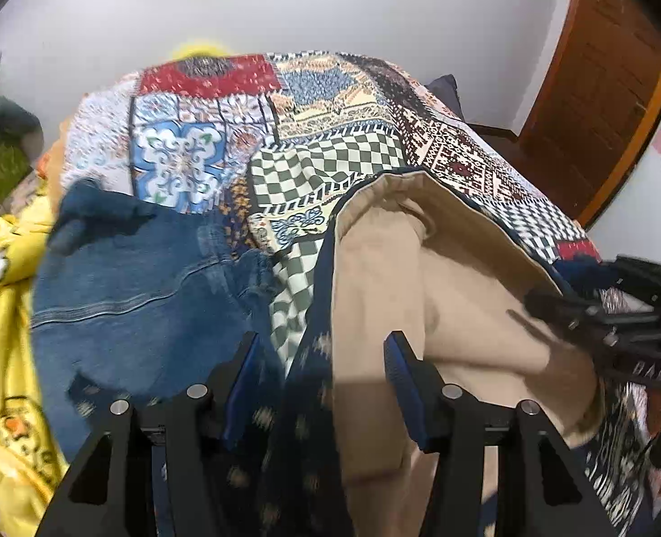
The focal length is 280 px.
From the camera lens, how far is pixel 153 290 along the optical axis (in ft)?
0.725

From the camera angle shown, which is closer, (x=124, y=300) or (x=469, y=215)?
(x=469, y=215)

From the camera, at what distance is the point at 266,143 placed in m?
0.314

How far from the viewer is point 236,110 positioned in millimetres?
347

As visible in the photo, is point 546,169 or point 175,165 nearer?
point 175,165

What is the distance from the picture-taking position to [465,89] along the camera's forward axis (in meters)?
1.277

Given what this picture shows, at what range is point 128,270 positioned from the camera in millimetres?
220

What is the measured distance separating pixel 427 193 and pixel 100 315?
0.282m

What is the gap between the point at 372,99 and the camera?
0.339m

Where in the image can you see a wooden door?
(596,95)

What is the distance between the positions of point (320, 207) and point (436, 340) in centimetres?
16.6

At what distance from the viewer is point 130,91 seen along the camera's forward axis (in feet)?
0.870

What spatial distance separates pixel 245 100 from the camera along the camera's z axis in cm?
35.6

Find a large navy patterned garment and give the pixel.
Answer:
(307,429)

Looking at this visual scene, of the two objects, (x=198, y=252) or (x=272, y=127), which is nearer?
(x=198, y=252)

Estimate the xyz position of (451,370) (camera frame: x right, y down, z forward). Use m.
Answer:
(0.065, 0.055, 0.132)

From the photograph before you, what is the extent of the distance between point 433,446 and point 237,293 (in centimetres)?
18.4

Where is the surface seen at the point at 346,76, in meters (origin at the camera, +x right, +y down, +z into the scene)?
(0.028, -0.315, 0.374)
